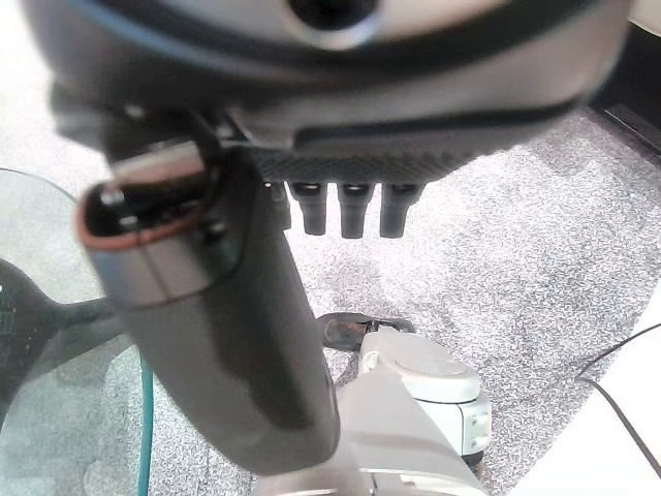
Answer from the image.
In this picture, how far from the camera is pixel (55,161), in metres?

0.736

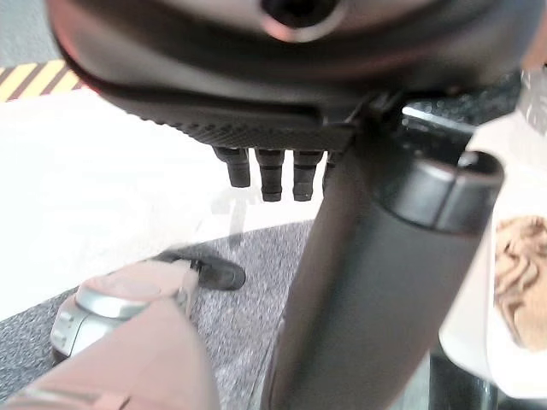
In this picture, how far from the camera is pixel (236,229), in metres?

0.614

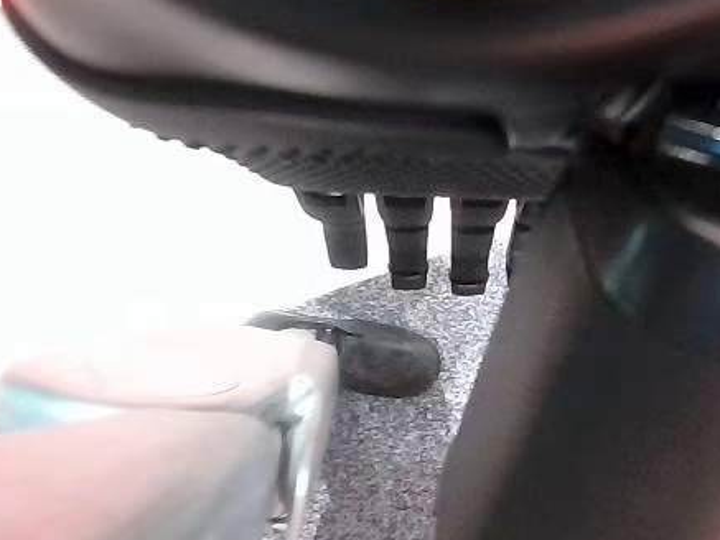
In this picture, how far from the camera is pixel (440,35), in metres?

0.050

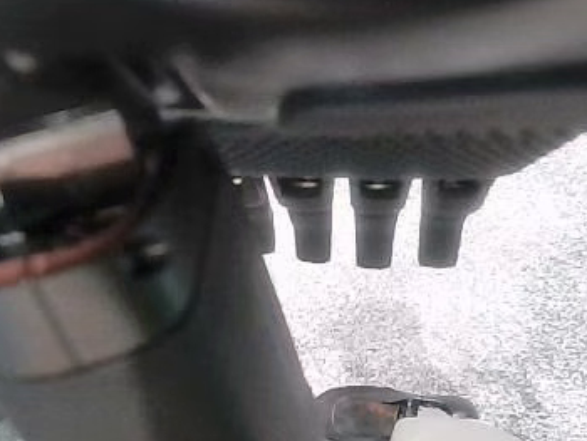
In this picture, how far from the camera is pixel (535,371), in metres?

0.545

